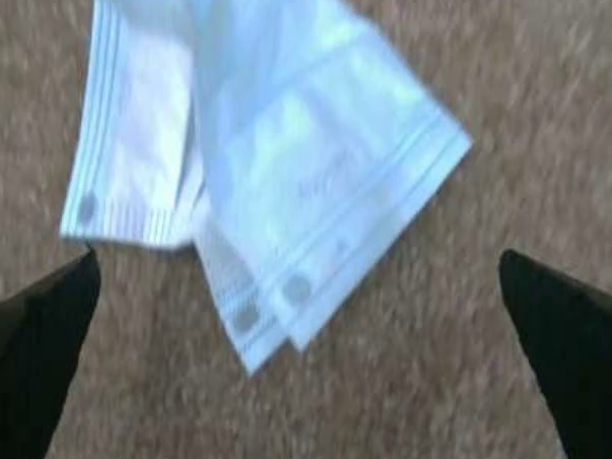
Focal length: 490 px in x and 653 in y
Q: Who's closer to the camera, the point at <496, 197> or the point at <74, 300>?
A: the point at <74, 300>
Q: At what distance from the camera does the point at <216, 228> appear, in centimeters? Round it.
A: 14 cm
Q: In three-dimensional space, how far apart are the point at <496, 197> and the point at <74, 300>, in centimeters? Round it.
A: 13 cm
Q: Compare the depth of the point at <534, 320> and the point at <609, 196>; which is closer to the camera?
A: the point at <534, 320>
